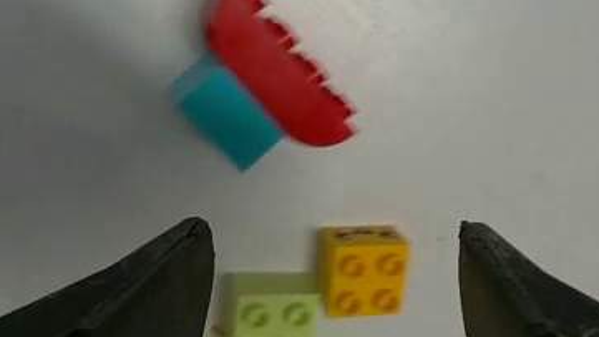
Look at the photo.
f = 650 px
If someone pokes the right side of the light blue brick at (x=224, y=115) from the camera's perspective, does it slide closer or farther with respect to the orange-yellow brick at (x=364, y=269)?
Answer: farther
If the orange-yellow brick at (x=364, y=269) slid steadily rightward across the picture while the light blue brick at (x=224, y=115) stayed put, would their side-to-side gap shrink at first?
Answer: no
